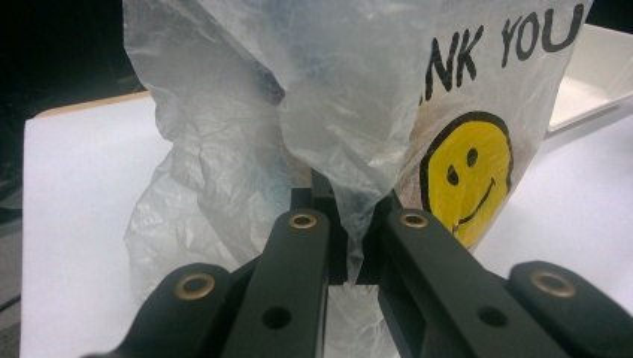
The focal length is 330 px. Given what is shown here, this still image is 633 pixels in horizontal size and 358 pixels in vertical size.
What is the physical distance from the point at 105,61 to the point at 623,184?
174.9 centimetres

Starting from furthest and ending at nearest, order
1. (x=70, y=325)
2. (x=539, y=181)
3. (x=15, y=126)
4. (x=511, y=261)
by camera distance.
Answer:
(x=15, y=126) → (x=539, y=181) → (x=511, y=261) → (x=70, y=325)

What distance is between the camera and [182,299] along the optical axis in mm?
56

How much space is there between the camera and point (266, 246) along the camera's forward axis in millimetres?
70

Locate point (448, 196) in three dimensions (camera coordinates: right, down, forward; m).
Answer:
(0.072, 0.009, 0.176)

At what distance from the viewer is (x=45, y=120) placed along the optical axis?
0.352 meters

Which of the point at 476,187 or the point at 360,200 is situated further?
the point at 476,187

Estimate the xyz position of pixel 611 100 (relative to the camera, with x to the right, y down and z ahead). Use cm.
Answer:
(40.3, -10.8, 44.0)

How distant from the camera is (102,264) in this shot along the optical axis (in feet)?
0.719

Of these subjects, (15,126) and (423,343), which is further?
(15,126)

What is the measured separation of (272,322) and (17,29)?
1917mm

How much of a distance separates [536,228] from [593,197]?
0.302 feet

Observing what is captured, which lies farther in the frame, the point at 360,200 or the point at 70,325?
the point at 70,325

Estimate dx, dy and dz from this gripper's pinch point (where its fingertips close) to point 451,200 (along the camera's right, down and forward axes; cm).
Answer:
(6.5, 1.0, 6.7)

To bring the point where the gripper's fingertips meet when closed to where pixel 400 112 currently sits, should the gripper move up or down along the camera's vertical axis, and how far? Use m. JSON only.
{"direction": "up", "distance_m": 0.020}

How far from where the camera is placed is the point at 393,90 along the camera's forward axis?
0.277 ft

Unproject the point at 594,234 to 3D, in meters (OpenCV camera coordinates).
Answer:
(0.235, 0.047, 0.271)

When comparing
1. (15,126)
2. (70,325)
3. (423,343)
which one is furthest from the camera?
(15,126)

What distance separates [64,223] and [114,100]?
0.725 ft

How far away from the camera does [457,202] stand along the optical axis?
0.598 ft

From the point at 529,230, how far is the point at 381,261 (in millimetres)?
248

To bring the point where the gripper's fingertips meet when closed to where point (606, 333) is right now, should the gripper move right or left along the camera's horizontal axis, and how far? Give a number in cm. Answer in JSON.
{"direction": "right", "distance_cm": 3.4}

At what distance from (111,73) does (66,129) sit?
4.536ft

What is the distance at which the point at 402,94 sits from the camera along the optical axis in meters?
0.085

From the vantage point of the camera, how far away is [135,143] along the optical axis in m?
0.331

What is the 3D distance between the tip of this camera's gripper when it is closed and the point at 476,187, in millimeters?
114

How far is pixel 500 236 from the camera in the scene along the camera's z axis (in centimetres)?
26.5
